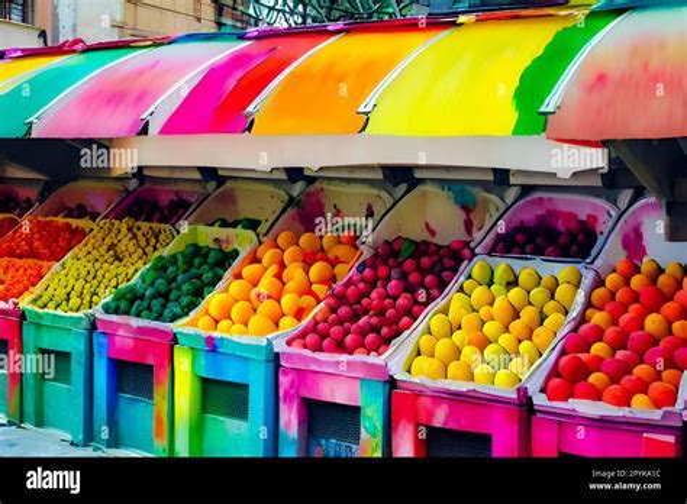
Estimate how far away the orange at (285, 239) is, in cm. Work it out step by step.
Edge pixels: (276, 240), (298, 240)
Actual size ~ 13.8 cm
Size in pixels = 298 - 276 = 22 px
Focal length ~ 1090 px
Depth = focal length * actual size / size in pixels = 1090 * 13.8 / 22 = 683.7 cm
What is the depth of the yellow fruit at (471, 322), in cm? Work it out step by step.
Edge pixels: (460, 323), (483, 323)
Actual size ~ 11.2 cm
Size in pixels = 483 - 460 = 23 px
Depth = focal length * actual size / size in pixels = 1090 * 11.2 / 23 = 530.8 cm
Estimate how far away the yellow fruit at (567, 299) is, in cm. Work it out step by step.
Edge pixels: (574, 286), (565, 309)
Actual size ~ 12.3 cm
Size in pixels = sqrt((574 - 565)**2 + (309 - 286)**2) = 25 px
Depth = focal length * actual size / size in pixels = 1090 * 12.3 / 25 = 536.3 cm
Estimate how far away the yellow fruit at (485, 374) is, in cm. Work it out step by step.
Edge pixels: (473, 374), (494, 374)
Actual size ~ 10.1 cm
Size in pixels = 494 - 473 = 21 px
Depth = focal length * actual size / size in pixels = 1090 * 10.1 / 21 = 524.2 cm
